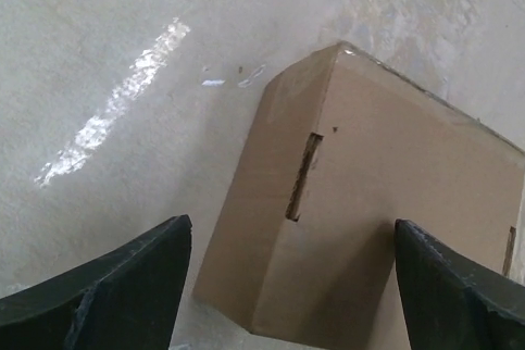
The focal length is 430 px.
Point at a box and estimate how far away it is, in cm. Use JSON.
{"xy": [352, 151], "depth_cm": 14.8}
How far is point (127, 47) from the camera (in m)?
0.172
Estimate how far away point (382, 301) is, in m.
0.149
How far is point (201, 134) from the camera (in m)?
0.184
